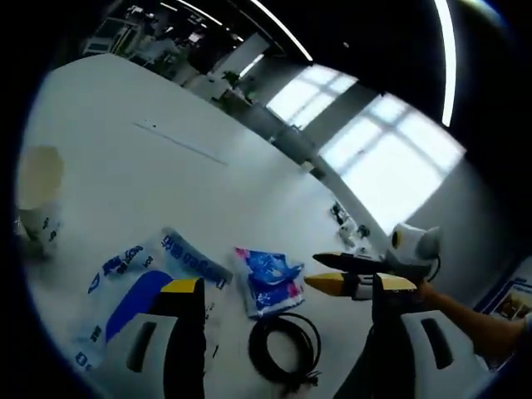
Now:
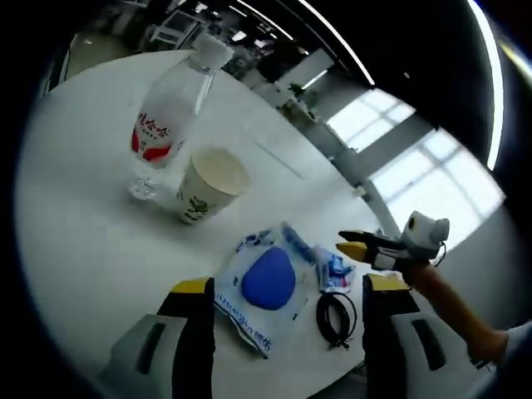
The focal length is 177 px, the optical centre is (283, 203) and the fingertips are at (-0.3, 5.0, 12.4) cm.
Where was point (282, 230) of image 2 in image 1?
[163, 241]
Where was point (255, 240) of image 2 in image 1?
[119, 266]
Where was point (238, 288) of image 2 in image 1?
[101, 344]
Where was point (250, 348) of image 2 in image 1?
out of view
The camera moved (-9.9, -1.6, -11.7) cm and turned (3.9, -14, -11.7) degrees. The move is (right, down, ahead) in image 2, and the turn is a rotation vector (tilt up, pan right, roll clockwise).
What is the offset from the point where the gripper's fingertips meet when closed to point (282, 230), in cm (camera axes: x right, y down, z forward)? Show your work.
Same point in image 1: (163, 241)
Lens distortion: too large to triangulate
Depth ≈ 31.2 cm
Right of the camera = (x - centre x) · depth / focal length = (282 - 283) · 31.2 / 177 = -0.2 cm
Down from the camera = (y - centre y) · depth / focal length = (230 - 203) · 31.2 / 177 = 4.8 cm
From the fingertips = (right, down, depth) - fingertips = (-0.2, 4.8, 31.2) - (-0.3, 5.0, 12.4) = (0.1, -0.2, 18.8) cm
Between the fingers? no
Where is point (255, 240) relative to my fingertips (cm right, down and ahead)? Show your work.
Same point in image 1: (119, 266)
Lens distortion: too large to triangulate
Depth ≈ 25.7 cm
Right of the camera = (x - centre x) · depth / focal length = (255 - 283) · 25.7 / 177 = -4.1 cm
Down from the camera = (y - centre y) · depth / focal length = (240 - 203) · 25.7 / 177 = 5.4 cm
From the fingertips = (right, down, depth) - fingertips = (-4.1, 5.4, 25.7) - (-0.3, 5.0, 12.4) = (-3.8, 0.4, 13.3) cm
Between the fingers? no
